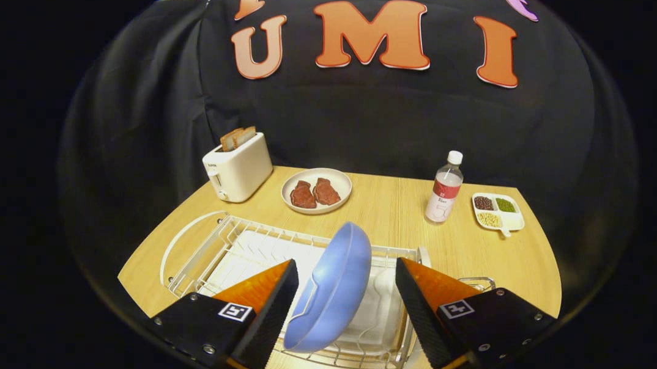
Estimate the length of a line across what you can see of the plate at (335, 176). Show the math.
Actual size ≈ 20.3 cm
Opposite edges: (281, 191), (351, 191)
Size in the image = 351 - 281 = 70 px
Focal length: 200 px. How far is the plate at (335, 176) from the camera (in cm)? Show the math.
Distance from the camera = focal length × actual size / size in the image = 200 × 20.3 / 70 = 58.0 cm
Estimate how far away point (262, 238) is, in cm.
40.0
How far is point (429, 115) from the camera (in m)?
0.564
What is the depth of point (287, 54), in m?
0.561
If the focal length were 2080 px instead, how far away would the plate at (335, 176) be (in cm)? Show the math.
Distance from the camera = focal length × actual size / size in the image = 2080 × 20.3 / 70 = 603.2 cm
